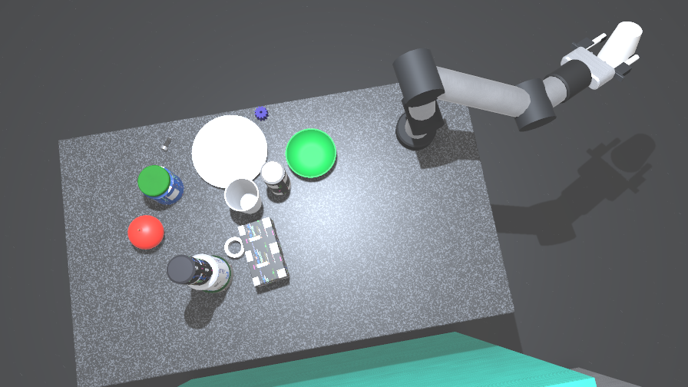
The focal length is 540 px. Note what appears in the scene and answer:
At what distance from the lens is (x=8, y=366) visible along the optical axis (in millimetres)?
2069

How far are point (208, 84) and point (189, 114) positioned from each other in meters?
0.152

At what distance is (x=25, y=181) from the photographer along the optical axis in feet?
7.239

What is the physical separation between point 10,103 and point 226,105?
0.915 m

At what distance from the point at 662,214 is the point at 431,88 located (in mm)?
1687

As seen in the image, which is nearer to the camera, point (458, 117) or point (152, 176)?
point (152, 176)

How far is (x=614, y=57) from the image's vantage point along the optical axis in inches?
44.42

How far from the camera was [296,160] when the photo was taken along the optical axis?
1295 millimetres

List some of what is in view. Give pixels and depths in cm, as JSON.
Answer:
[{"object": "box", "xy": [263, 252], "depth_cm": 119.6}, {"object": "bowl", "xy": [310, 153], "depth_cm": 130.1}, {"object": "can", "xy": [189, 270], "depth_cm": 97.8}]

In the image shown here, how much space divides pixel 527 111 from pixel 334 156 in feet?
1.485

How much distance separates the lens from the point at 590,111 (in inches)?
88.11

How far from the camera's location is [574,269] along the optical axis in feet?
6.945

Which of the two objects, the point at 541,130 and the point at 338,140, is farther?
the point at 541,130

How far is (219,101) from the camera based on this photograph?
7.424 ft

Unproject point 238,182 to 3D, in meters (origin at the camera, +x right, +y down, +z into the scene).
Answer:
(-0.235, -0.025, 1.201)

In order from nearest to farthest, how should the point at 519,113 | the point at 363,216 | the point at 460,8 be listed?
1. the point at 519,113
2. the point at 363,216
3. the point at 460,8

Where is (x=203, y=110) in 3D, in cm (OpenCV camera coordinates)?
(-58.7, -34.9, 225.7)

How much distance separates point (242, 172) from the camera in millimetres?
1291
